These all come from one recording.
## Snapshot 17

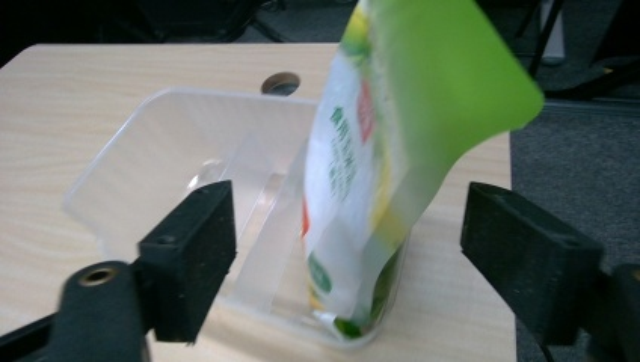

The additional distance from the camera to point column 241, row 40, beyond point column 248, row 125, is 139 cm.
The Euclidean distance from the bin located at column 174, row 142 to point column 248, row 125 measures 8 cm.
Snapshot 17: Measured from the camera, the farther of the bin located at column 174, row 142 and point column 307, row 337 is the bin located at column 174, row 142.
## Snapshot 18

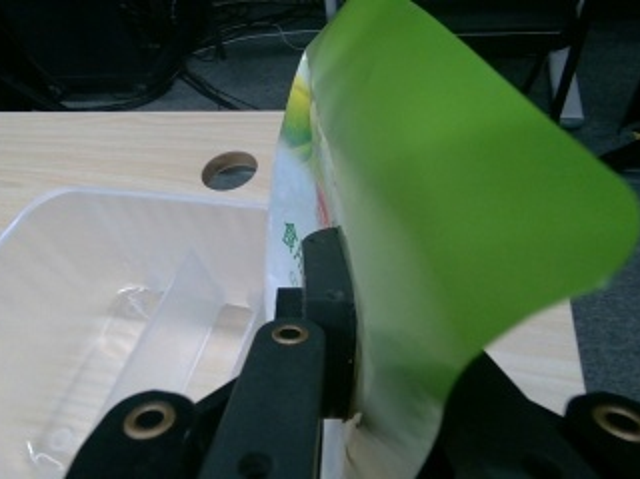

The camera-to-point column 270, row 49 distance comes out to 174 cm.
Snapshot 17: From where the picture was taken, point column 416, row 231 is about 27 cm away.
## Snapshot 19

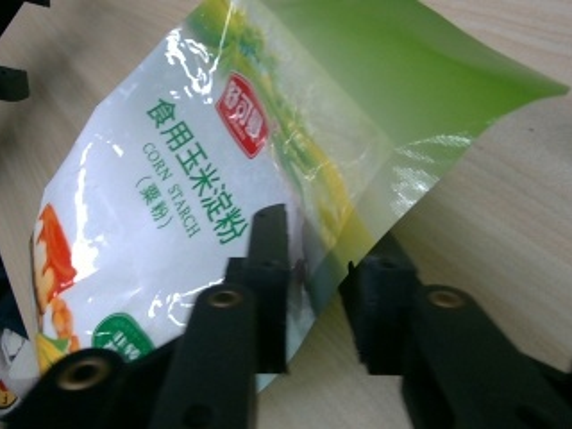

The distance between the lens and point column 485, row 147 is 14 cm.
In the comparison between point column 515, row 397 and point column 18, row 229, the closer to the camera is point column 515, row 397.
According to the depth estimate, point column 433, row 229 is 14 cm from the camera.
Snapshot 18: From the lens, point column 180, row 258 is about 26 cm away.
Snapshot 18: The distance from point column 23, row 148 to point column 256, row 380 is 50 cm.
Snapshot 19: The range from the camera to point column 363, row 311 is 8 cm.
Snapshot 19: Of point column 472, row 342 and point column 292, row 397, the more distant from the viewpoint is point column 292, row 397.
